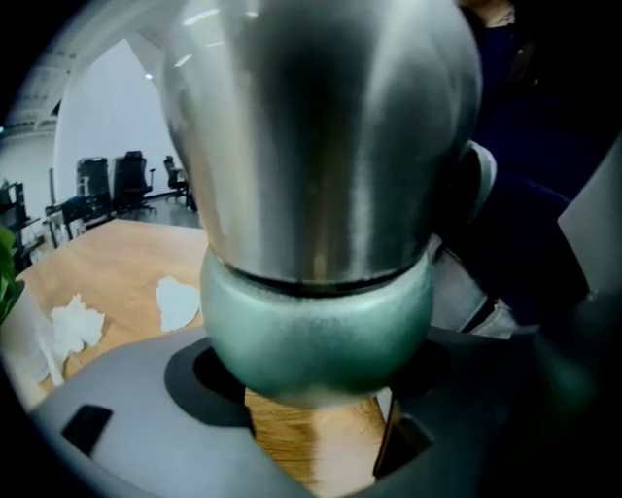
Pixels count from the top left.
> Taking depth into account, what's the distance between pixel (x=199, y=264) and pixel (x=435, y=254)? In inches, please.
15.3 in
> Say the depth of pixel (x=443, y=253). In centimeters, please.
9.6 cm
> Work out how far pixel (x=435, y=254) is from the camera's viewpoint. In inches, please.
4.0 in
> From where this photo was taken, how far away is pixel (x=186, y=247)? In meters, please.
0.314 m
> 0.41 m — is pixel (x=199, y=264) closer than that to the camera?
yes
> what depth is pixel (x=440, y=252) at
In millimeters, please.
98 mm
